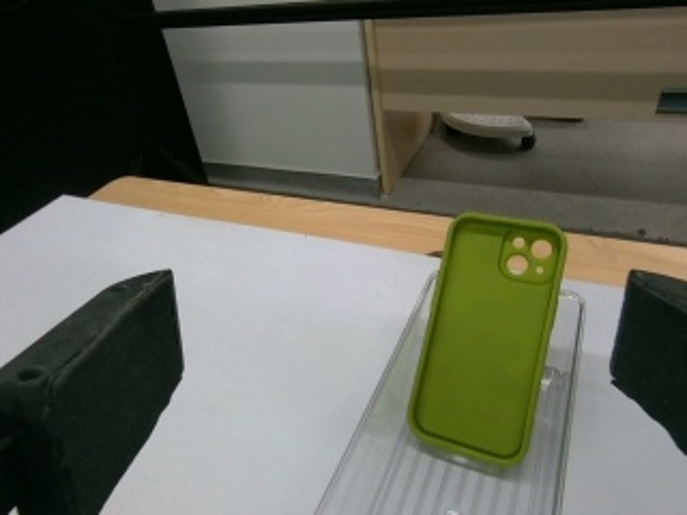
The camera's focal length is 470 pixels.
Give me the depth of the surface at (527,230).
A. 303 millimeters B. 189 millimeters
A

Give me the depth of the tray seen at (372,477).
A. 291 millimeters B. 172 millimeters C. 60 millimeters D. 102 millimeters
A

Give me the depth of the surface at (370,318).
A. 143 millimeters B. 401 millimeters C. 239 millimeters
B

Give me the depth of the surface at (673,110).
A. 1181 millimeters B. 647 millimeters C. 2154 millimeters
A

Give me the depth of the surface at (368,387).
A. 345 millimeters B. 630 millimeters C. 189 millimeters D. 104 millimeters
A

Give me the depth of the surface at (600,303).
A. 374 millimeters B. 183 millimeters
A

Camera-to-case seen at (484,344) range?
A. 164 millimeters B. 298 millimeters
B

